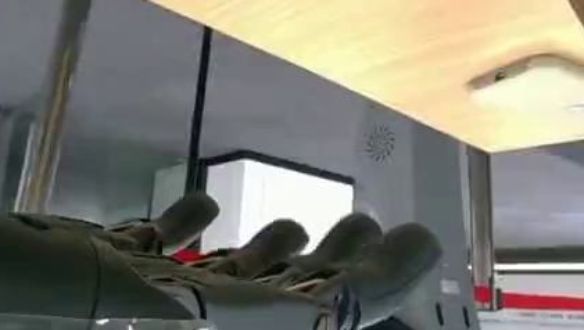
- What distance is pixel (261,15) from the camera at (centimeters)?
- 37.5 centimeters
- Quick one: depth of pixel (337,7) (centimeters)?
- 35.9 centimeters
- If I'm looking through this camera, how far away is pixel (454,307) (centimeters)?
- 133.5 centimeters
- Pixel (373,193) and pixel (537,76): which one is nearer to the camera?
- pixel (537,76)
